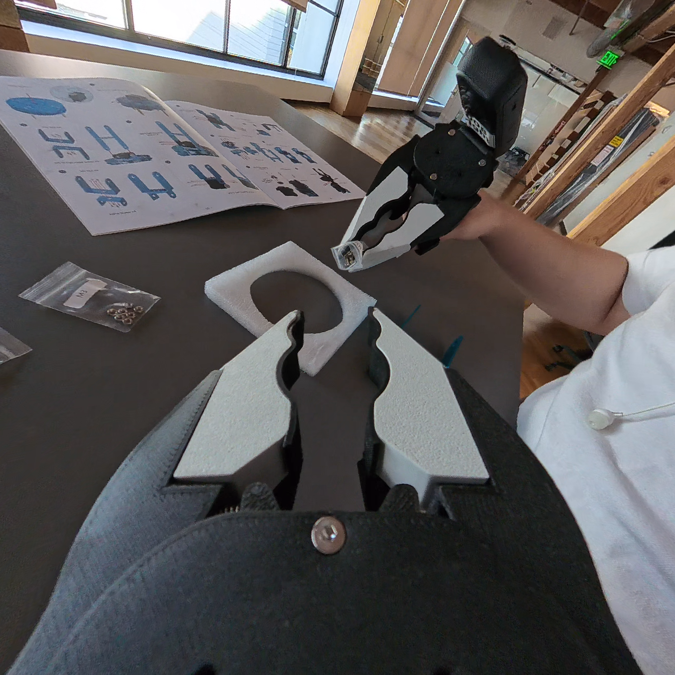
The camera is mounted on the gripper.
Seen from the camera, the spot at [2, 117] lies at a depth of 0.28 m.
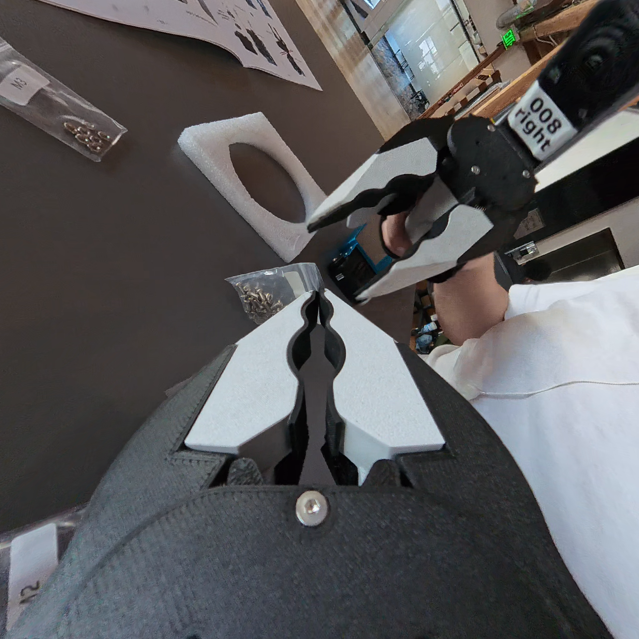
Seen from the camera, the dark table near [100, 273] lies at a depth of 0.13 m.
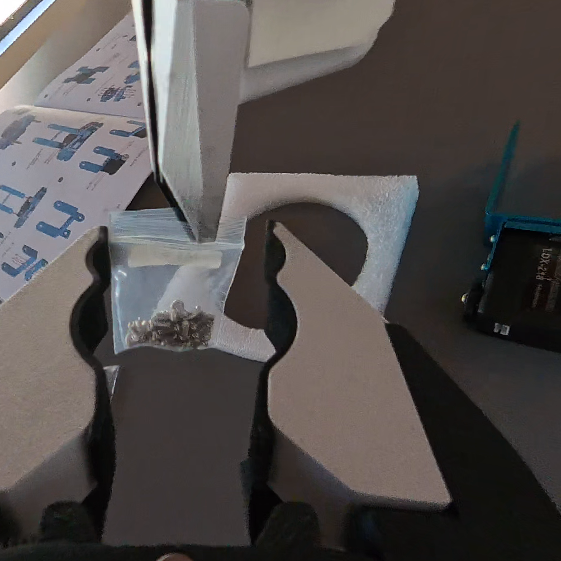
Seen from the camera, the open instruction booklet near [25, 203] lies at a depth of 0.36 m.
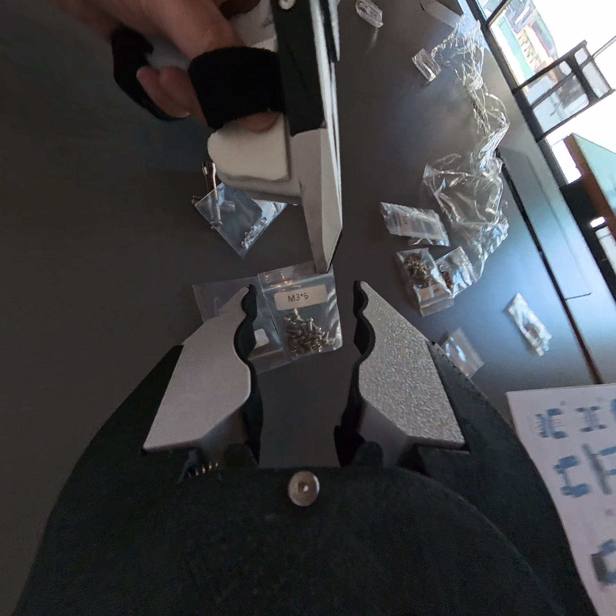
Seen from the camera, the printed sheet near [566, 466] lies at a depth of 0.25 m.
